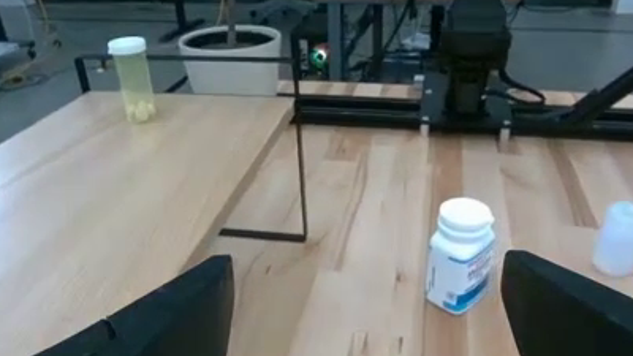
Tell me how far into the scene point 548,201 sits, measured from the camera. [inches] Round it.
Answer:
22
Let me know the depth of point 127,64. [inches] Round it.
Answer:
15
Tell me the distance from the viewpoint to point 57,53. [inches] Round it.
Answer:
158
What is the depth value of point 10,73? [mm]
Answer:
3635
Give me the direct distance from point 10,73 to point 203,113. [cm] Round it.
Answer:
389
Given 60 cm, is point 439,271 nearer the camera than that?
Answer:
Yep
